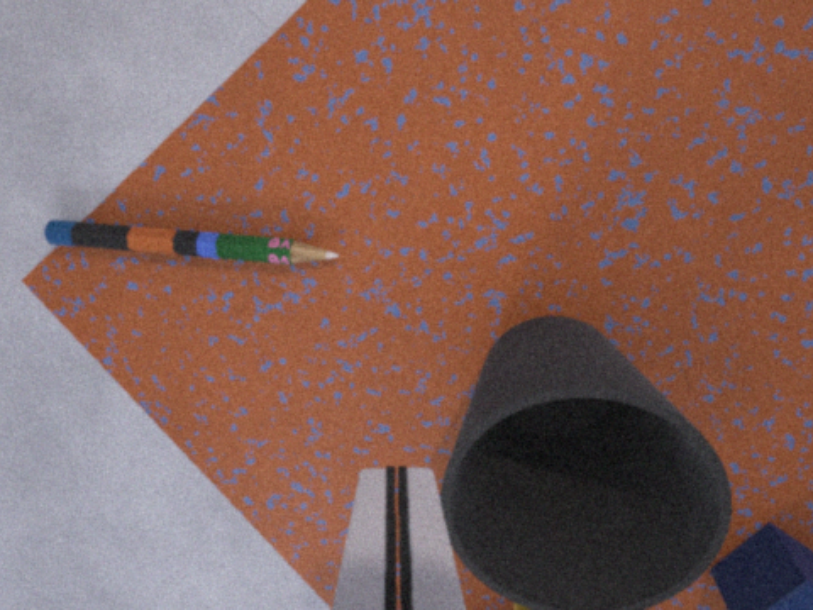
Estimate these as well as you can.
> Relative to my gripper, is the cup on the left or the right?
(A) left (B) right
(B) right
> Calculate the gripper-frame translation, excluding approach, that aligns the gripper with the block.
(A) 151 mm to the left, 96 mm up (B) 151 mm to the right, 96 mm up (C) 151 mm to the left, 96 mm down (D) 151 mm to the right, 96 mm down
(D) 151 mm to the right, 96 mm down
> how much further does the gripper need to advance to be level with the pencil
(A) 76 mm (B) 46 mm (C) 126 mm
(C) 126 mm
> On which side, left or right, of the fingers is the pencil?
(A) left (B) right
(A) left
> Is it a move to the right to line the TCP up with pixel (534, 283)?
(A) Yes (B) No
(A) Yes
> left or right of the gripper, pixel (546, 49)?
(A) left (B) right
(B) right
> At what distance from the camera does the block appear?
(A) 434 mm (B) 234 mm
(B) 234 mm
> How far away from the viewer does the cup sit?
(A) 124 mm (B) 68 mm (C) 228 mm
(C) 228 mm
